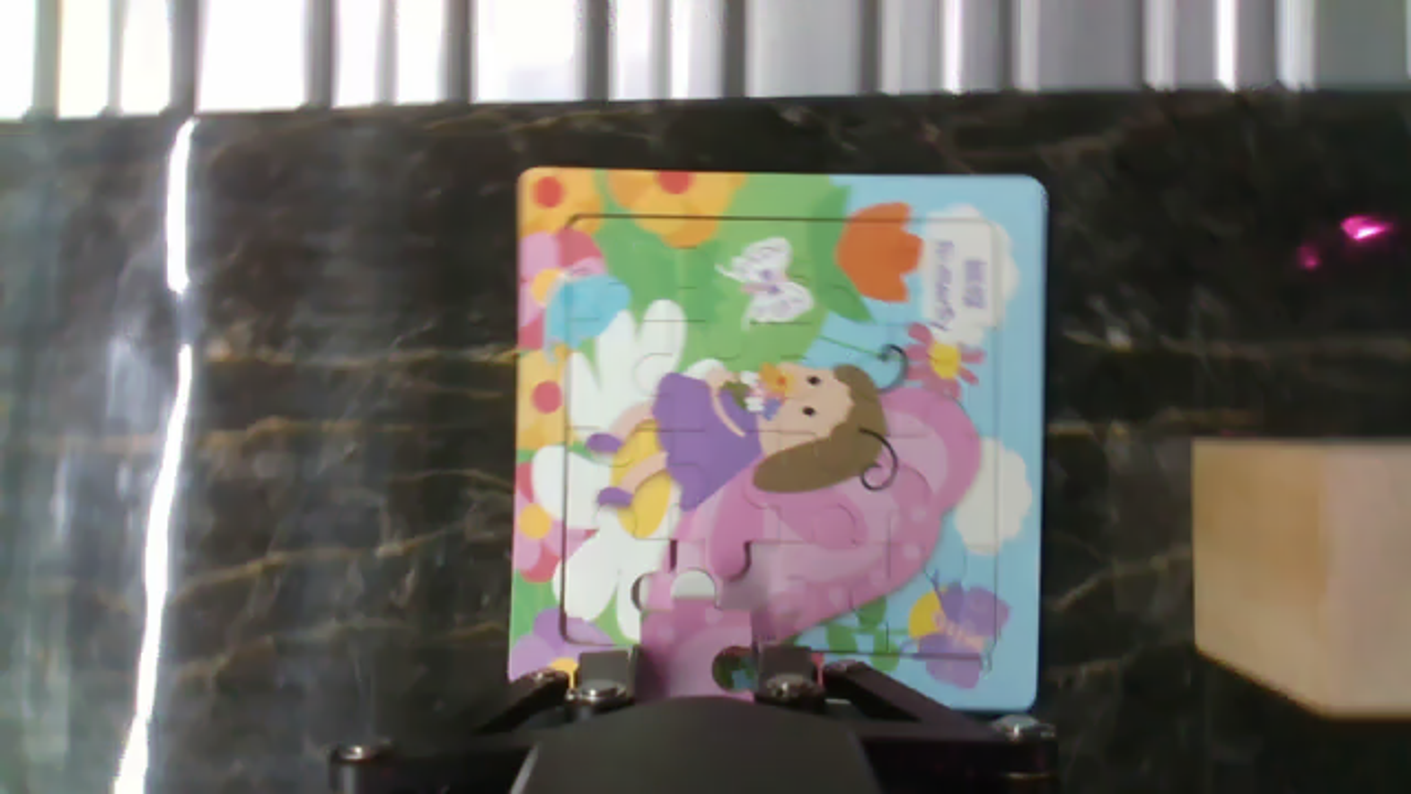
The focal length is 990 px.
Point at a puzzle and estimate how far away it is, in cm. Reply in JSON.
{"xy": [781, 426], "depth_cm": 28.1}
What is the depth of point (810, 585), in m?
0.28
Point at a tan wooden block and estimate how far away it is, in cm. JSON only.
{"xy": [1301, 503], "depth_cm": 23.2}
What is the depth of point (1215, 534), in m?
0.27
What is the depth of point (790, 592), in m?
0.28
